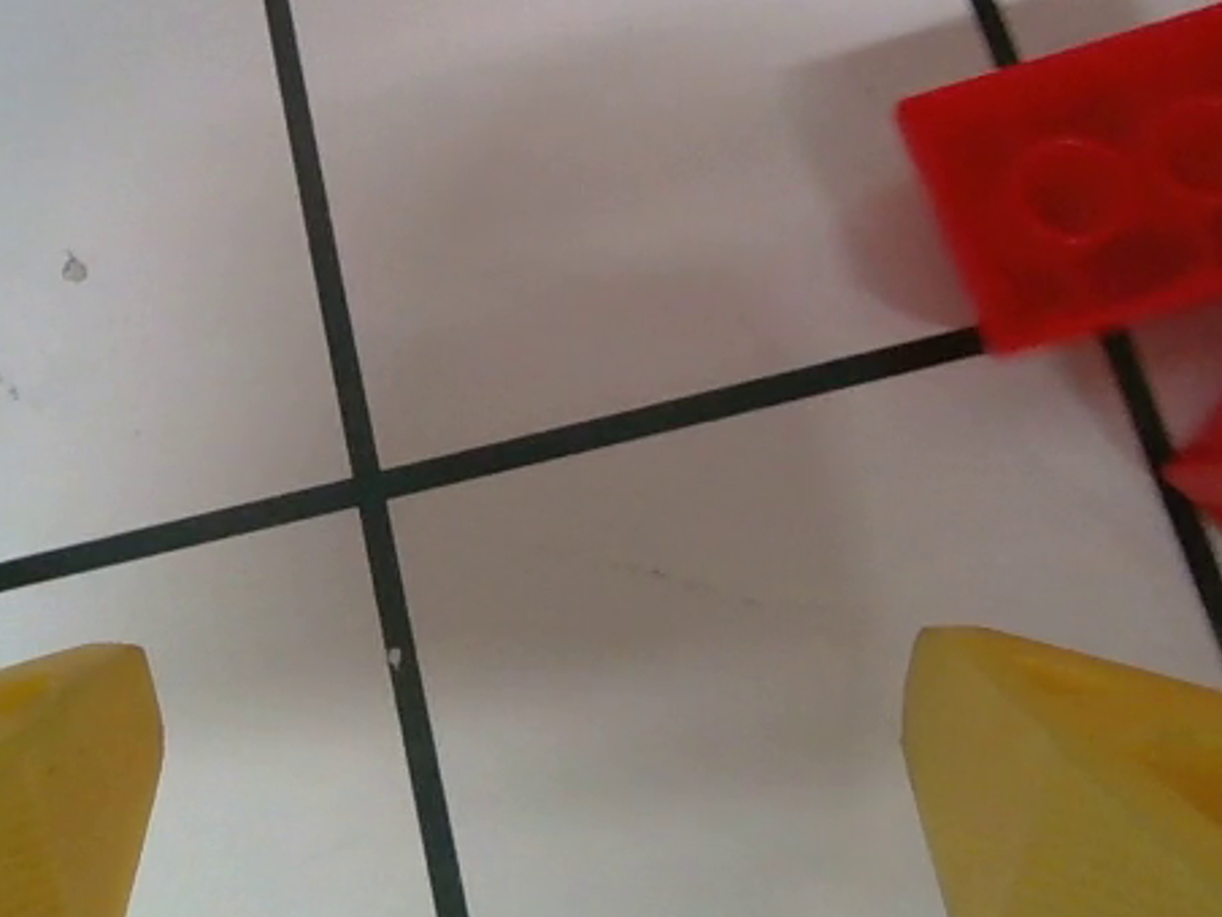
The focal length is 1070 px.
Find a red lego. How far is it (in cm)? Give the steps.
Pixel: (1161, 169)
Endpoints: (1106, 38), (1187, 304)
Size in pixels = sqrt((1187 - 1106)**2 + (304 - 38)**2) = 278 px
True size ~ 3.2 cm
Depth = focal length * true size / size in pixels = 1070 * 3.2 / 278 = 12.3 cm
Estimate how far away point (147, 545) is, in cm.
14.6
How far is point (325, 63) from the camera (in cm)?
16.0
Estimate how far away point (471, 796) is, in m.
0.133
